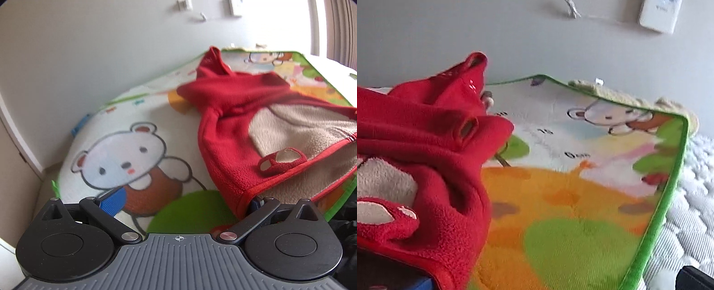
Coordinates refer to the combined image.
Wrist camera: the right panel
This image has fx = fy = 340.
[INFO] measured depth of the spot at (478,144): 0.43 m
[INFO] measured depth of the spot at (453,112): 0.45 m
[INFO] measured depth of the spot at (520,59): 1.17 m
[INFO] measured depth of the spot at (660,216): 0.36 m
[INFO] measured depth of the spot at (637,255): 0.29 m
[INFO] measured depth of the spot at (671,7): 1.08 m
